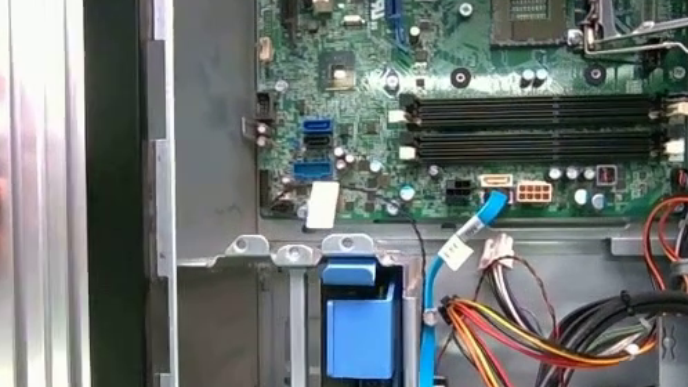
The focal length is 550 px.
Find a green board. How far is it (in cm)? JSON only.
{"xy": [330, 71], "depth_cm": 32.2}
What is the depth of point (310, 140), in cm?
31.7
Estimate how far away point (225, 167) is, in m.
0.288
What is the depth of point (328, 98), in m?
0.323
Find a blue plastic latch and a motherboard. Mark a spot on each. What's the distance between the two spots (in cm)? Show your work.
Blue plastic latch: at (362, 325), depth ≈ 18.2 cm
Motherboard: at (438, 71), depth ≈ 31.5 cm
Difference in the image plane ≈ 13.6 cm
Depth difference = 31.5 − 18.2 = 13.3 cm
Total distance = √(difference in the image plane² + depth difference²) = √(13.6² + 13.3²) = 19.0 cm
